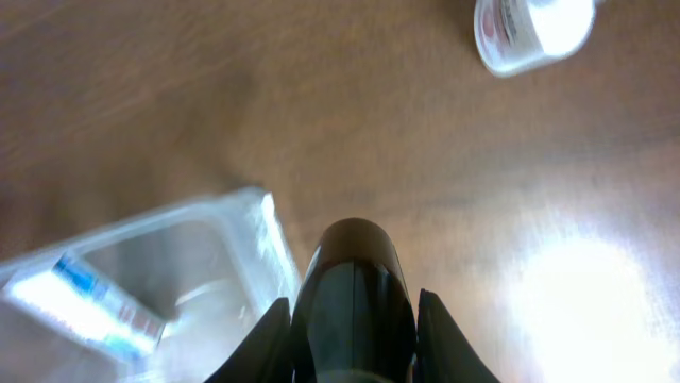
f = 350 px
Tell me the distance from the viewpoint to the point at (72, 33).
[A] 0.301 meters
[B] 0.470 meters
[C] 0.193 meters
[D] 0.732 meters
A
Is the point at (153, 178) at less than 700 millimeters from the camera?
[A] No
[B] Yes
B
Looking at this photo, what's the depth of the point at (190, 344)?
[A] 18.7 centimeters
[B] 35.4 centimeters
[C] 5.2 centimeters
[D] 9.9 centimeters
B
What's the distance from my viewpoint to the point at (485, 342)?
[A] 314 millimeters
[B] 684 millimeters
A
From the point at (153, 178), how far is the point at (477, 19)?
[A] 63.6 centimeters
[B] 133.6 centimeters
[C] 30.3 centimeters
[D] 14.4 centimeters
C
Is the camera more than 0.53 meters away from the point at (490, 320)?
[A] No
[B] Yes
A
